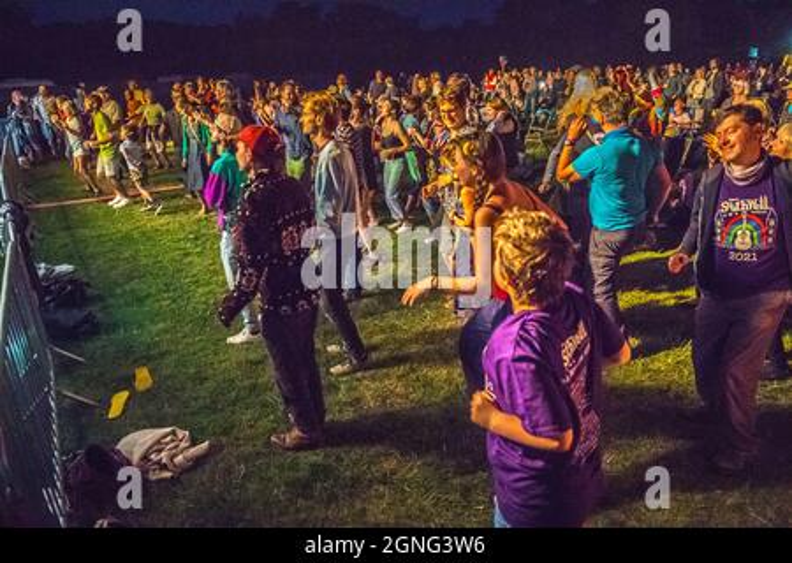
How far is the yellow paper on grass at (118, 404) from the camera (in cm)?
545.5
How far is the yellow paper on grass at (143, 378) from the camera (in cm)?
582.4
